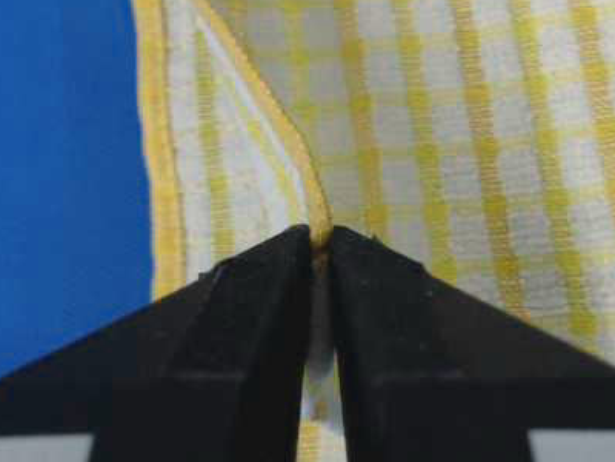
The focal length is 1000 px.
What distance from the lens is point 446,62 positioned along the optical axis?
219 mm

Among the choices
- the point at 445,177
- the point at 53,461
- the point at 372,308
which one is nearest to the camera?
the point at 53,461

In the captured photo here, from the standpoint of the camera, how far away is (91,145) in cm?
24.0

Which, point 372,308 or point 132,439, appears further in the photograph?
point 372,308

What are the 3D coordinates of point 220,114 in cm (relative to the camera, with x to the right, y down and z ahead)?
(-2.0, -2.7, 22.9)

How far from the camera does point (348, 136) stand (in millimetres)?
219

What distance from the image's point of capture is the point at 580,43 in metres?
0.212

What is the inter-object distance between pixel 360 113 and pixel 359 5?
2.7 cm

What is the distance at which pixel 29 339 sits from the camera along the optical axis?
23.2cm

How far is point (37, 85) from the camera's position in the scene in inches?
9.80

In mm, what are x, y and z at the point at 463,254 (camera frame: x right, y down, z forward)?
(32, 5, 207)

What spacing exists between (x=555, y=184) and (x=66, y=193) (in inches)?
4.47

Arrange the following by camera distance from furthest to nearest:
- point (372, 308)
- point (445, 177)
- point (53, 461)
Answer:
point (445, 177)
point (372, 308)
point (53, 461)

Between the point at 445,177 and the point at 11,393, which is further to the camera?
the point at 445,177

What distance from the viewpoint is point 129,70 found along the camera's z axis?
243 mm

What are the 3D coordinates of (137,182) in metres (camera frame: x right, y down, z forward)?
(-0.040, -0.011, 0.234)

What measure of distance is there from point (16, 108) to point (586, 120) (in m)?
0.137

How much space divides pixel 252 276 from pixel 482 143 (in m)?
0.102

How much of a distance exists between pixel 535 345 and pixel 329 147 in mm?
130

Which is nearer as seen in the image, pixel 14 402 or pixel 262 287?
pixel 14 402

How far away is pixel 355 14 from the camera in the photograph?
0.745 feet

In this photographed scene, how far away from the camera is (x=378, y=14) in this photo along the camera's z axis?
0.226 metres
